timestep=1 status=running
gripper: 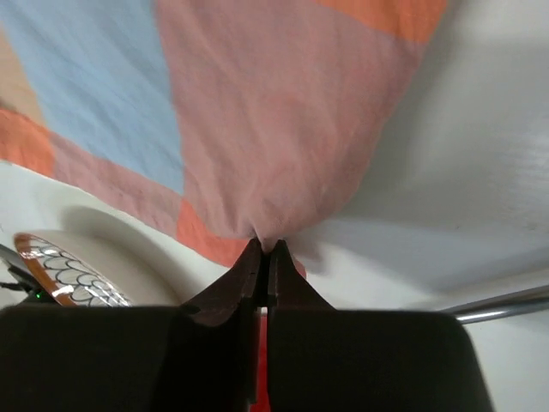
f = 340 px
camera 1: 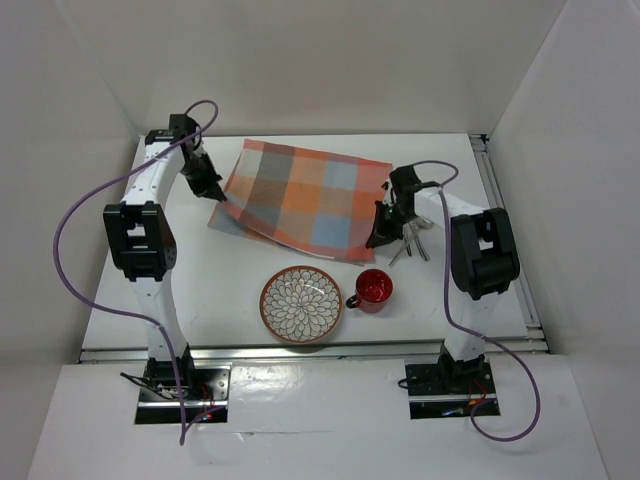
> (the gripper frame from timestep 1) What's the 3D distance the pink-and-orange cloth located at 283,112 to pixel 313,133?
0.5 in
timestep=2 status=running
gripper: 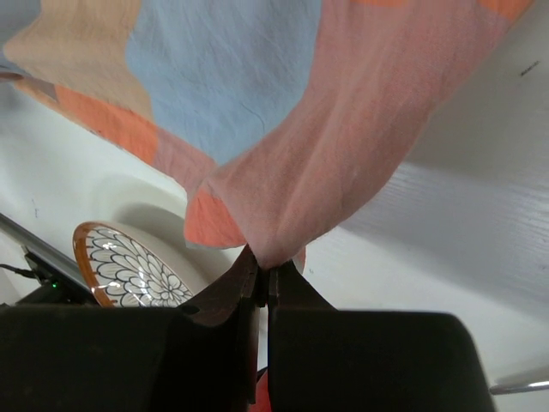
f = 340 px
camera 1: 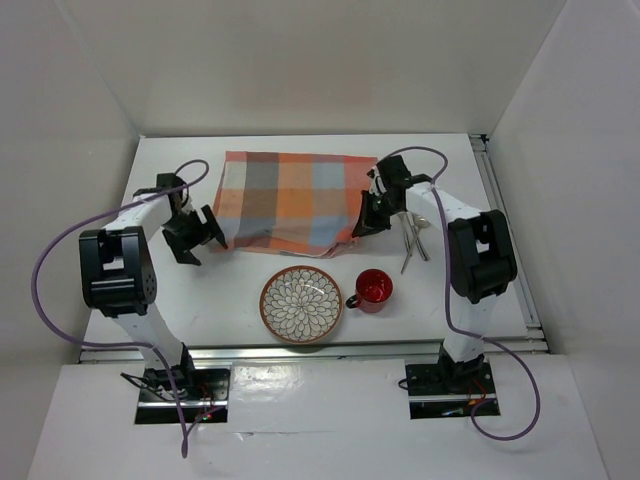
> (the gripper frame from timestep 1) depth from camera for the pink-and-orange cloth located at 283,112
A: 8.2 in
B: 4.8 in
B: 4.8 in
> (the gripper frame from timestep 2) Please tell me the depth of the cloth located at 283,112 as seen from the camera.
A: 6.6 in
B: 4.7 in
A: 6.6 in
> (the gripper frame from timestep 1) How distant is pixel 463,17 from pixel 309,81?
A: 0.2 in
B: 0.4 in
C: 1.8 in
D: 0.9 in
C: 1.8 in
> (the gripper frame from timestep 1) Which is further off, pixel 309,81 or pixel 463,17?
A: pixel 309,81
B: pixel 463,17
A: pixel 309,81
